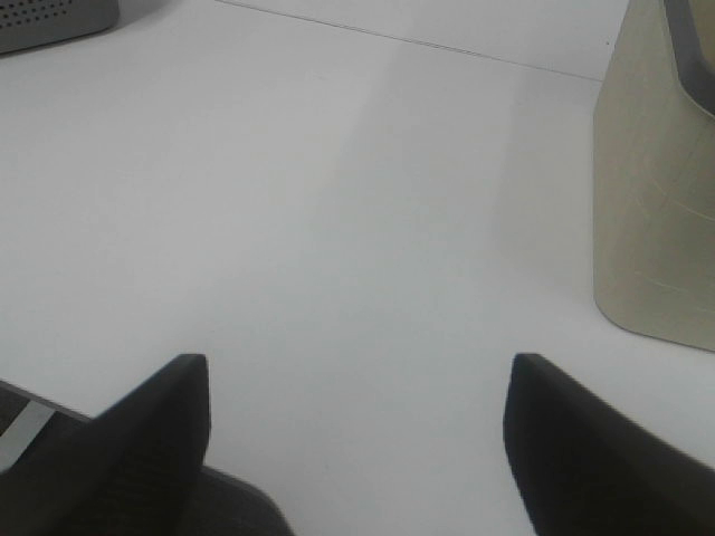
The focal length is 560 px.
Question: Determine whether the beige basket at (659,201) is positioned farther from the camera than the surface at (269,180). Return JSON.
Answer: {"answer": false}

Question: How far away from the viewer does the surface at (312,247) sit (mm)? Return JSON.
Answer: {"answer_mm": 465}

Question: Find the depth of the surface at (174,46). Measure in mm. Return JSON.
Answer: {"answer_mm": 646}

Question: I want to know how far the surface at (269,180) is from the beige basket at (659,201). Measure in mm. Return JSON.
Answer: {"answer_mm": 316}

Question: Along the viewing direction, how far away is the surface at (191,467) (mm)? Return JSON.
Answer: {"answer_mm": 108}

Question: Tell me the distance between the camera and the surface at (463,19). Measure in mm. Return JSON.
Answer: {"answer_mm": 731}

